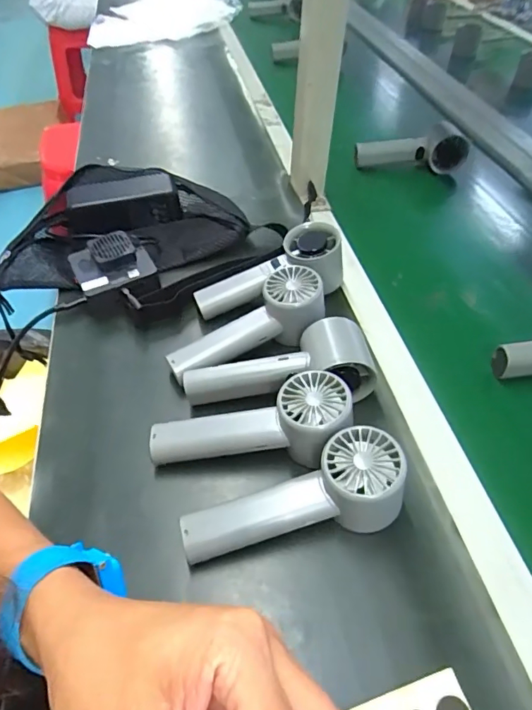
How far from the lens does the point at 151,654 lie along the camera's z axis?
0.520 ft

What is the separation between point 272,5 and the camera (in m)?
1.31

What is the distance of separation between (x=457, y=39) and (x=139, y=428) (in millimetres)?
1470

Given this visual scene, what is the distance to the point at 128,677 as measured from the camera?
0.508 ft

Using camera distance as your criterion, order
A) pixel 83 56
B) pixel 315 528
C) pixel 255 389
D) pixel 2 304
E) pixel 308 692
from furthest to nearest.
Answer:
1. pixel 83 56
2. pixel 2 304
3. pixel 255 389
4. pixel 315 528
5. pixel 308 692

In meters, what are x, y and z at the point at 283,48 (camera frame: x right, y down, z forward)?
(0.037, -0.650, 1.007)

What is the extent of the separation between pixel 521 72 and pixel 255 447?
1053mm

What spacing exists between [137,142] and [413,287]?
0.61m

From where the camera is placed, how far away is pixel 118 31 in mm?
1268

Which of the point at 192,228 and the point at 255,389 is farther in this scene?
the point at 192,228

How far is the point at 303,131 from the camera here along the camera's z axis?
2.010ft

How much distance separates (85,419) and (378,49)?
1136 mm

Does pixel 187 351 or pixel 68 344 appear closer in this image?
pixel 187 351

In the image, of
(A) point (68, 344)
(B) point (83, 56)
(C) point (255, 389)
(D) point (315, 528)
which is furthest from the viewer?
(B) point (83, 56)

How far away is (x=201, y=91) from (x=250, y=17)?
578 millimetres

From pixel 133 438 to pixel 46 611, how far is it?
0.746 ft

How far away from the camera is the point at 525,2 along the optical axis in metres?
1.34

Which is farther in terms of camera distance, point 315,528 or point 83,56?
point 83,56

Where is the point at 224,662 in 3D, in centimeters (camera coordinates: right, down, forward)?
(-1.4, 10.1, 15.6)

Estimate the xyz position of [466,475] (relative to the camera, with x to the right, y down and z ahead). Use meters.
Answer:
(0.155, 0.093, 0.369)

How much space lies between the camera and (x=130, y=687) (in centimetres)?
15.3

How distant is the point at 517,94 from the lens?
99.3 centimetres

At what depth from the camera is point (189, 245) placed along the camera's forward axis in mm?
576
